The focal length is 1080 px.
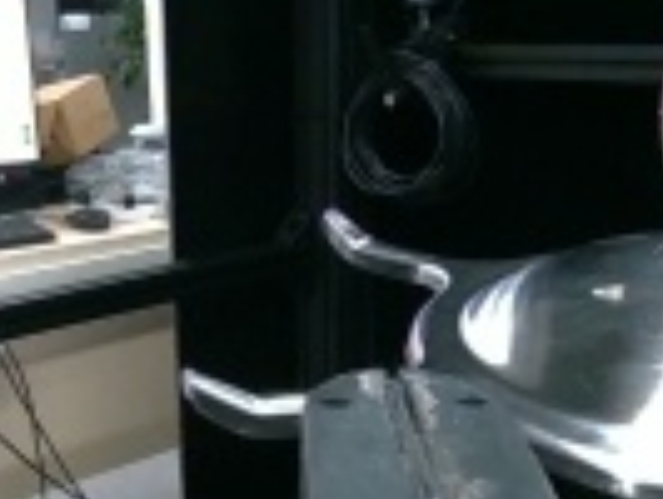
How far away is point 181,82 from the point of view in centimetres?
130.7

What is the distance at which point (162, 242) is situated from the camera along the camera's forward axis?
160.3 cm

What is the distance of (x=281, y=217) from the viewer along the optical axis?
4.576 feet

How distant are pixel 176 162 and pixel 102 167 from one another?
620 mm

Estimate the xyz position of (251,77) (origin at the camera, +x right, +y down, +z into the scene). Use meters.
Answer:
(-0.098, -0.205, 1.340)

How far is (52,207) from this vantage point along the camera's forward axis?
1.834 m

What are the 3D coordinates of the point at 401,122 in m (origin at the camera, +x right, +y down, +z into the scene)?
(0.082, -0.147, 1.312)

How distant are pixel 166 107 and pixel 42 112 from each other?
653 millimetres

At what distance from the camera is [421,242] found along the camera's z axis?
4.658 feet

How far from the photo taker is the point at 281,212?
1.392 metres

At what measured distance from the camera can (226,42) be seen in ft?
4.332

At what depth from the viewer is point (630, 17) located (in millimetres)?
1197

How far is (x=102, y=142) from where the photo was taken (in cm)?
197.0

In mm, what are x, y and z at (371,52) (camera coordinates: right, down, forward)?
(46, -228, 1310)
